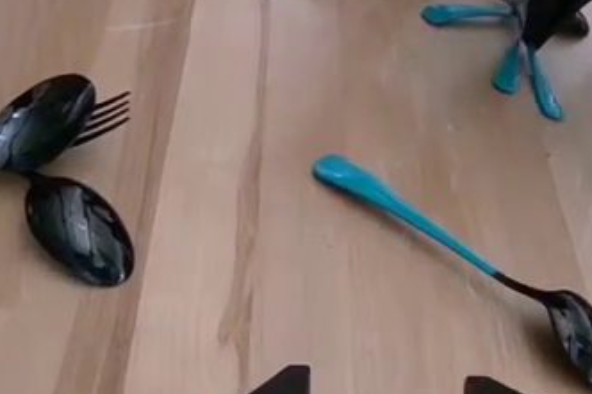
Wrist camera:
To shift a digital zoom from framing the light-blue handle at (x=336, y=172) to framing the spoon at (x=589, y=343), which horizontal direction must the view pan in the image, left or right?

right

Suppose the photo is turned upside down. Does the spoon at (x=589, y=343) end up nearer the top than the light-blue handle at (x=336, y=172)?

yes

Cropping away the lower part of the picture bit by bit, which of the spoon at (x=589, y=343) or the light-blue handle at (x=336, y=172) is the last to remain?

the light-blue handle

